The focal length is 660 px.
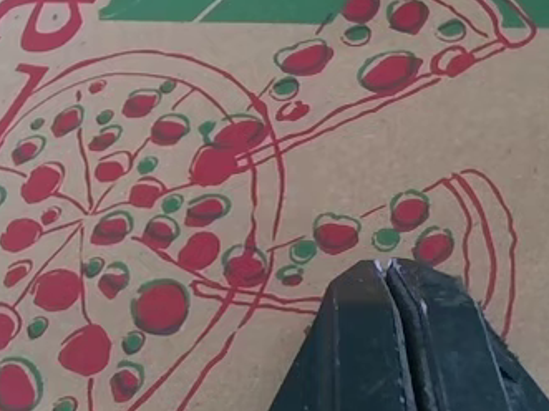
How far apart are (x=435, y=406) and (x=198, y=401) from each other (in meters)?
0.051

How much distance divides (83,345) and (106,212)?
0.029 metres

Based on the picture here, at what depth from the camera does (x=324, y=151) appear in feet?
0.416

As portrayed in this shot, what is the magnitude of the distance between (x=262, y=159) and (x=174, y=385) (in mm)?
47

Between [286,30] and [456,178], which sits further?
[286,30]

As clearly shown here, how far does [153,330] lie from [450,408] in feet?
0.212

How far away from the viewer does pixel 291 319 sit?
10.7cm

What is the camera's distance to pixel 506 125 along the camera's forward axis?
0.388 ft

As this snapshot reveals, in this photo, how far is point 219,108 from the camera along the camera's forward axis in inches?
5.63

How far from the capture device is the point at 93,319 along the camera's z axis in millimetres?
119

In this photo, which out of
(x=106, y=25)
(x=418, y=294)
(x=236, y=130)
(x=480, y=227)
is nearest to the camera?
(x=418, y=294)

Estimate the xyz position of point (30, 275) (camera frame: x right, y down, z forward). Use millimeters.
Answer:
(-47, 14, 129)

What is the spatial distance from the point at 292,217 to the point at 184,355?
0.031 metres

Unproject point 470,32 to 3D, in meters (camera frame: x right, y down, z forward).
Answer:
(0.042, -0.037, 0.136)

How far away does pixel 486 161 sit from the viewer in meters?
0.115

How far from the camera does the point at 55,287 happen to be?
0.125 metres

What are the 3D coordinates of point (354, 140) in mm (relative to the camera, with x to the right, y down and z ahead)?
(16, -13, 127)

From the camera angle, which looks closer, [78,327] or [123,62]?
[78,327]

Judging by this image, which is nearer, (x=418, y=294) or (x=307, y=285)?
(x=418, y=294)

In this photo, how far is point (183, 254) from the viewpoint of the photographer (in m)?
0.122

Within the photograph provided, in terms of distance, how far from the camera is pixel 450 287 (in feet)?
0.285

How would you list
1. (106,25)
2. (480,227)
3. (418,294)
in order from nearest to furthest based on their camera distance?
(418,294) < (480,227) < (106,25)
